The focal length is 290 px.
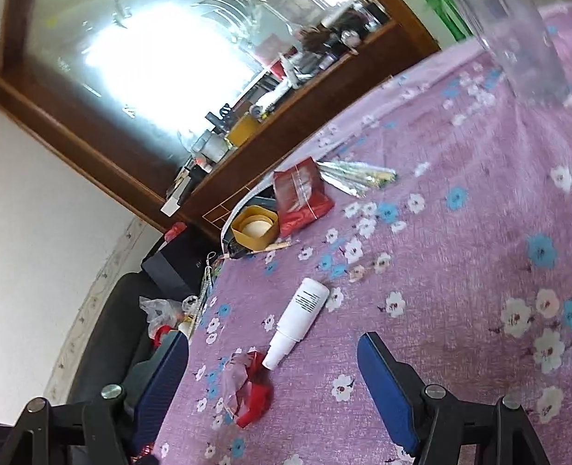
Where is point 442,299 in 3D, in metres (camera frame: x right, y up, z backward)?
(0.117, -0.047, -0.185)

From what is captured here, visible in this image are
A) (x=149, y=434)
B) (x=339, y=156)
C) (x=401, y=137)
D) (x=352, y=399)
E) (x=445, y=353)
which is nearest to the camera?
(x=149, y=434)

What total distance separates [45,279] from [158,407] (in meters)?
1.628

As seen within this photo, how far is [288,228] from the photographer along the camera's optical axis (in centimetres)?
40.4

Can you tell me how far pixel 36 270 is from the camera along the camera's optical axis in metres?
1.082

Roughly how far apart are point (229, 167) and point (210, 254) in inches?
21.76

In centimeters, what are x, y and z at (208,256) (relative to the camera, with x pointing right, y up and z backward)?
(-36.9, -11.3, -131.7)

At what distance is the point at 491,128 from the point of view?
22.8 cm

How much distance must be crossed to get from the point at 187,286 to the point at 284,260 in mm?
946

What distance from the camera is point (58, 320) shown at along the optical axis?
1.093m

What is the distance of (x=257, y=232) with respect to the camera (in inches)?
17.65

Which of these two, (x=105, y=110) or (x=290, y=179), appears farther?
(x=105, y=110)

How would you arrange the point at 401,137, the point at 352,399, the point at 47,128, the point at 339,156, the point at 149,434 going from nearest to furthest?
1. the point at 149,434
2. the point at 352,399
3. the point at 401,137
4. the point at 339,156
5. the point at 47,128

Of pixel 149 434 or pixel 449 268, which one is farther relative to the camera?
pixel 449 268

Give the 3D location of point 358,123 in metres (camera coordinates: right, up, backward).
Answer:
(0.130, 0.196, -0.473)

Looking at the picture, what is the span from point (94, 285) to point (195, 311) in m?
0.738

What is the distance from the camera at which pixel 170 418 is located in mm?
342

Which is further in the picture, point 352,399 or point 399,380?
point 352,399

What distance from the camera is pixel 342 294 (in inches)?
10.59

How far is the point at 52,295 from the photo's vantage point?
1.112 metres

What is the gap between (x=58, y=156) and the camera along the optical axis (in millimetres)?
1157

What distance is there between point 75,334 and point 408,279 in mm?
1602

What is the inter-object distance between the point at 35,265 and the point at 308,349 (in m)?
1.595
